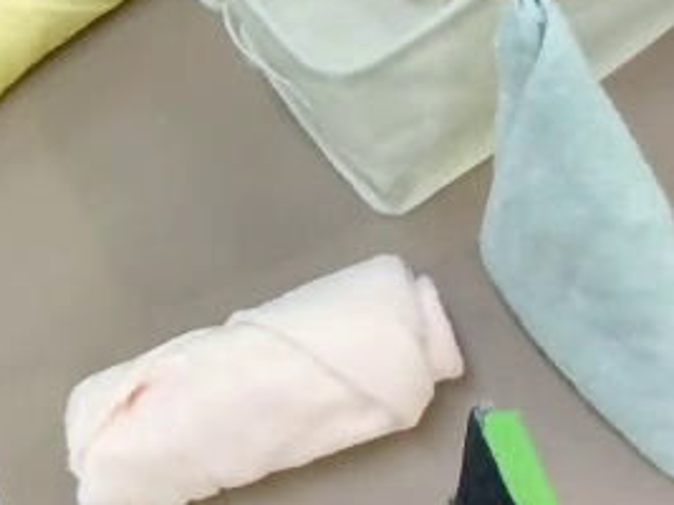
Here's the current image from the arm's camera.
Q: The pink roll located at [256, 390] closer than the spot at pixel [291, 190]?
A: yes
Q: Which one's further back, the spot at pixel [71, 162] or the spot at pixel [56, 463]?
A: the spot at pixel [71, 162]
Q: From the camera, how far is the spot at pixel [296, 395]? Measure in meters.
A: 0.455 m
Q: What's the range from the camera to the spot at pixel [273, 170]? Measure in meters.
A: 0.595 m
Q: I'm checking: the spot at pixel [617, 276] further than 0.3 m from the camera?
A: yes
